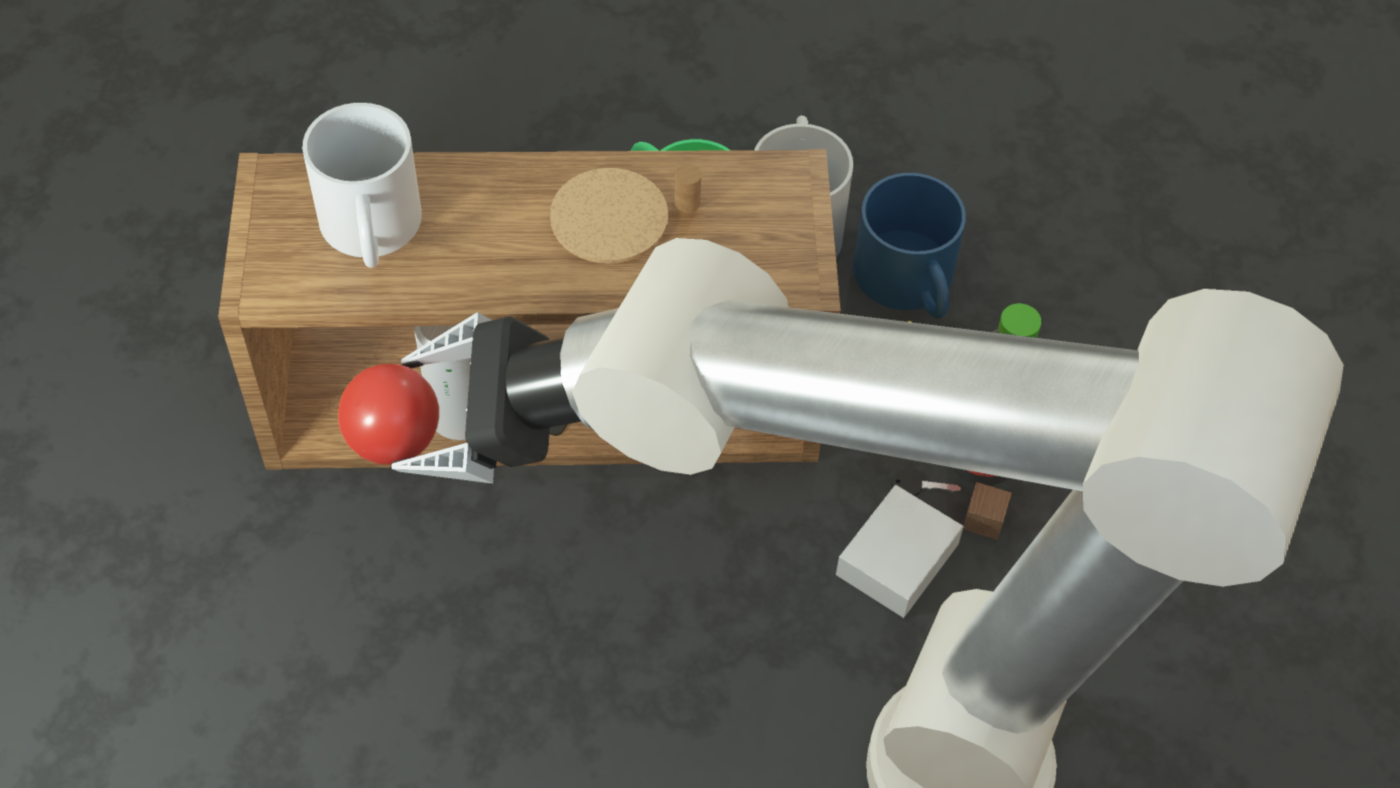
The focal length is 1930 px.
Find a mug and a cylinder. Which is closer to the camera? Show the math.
Mug: at (909, 227), depth ≈ 172.2 cm
Cylinder: at (687, 188), depth ≈ 144.0 cm
Depths: 144.0 < 172.2
Closer to the camera: cylinder
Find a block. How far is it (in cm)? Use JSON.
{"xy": [987, 511], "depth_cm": 153.9}
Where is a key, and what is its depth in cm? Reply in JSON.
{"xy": [916, 483], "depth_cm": 158.2}
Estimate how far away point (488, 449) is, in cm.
130.3
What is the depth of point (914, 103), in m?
1.816
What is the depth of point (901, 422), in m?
1.091
